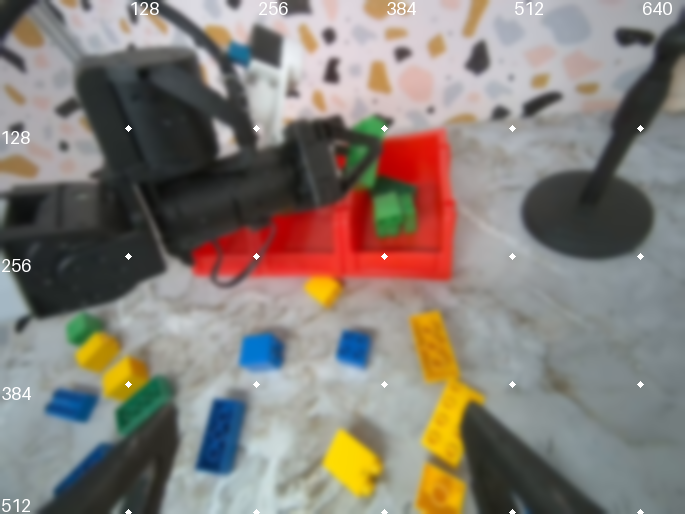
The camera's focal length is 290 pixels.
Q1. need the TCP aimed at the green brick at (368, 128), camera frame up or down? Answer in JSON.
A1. {"estimate": "up"}

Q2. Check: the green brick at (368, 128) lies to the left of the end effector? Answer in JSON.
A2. {"estimate": false}

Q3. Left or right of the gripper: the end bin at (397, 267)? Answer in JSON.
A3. {"estimate": "right"}

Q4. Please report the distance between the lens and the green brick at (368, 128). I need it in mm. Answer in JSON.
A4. {"estimate_mm": 286}

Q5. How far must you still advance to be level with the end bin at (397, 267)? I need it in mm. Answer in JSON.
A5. {"estimate_mm": 228}

